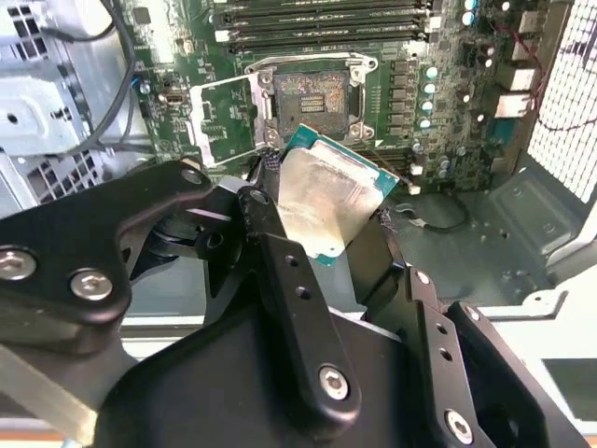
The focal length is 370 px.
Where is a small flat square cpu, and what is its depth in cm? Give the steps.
Pixel: (326, 200)
Endpoints: (279, 174), (365, 223)
Apparent span = sqrt((365 - 279)^2 + (223 - 174)^2) = 99 px
Actual span ≈ 4.0 cm
Depth = focal length * actual span / apparent span = 370 * 4.0 / 99 = 14.9 cm
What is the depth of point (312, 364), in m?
0.062
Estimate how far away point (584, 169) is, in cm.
22.3
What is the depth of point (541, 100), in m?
0.261
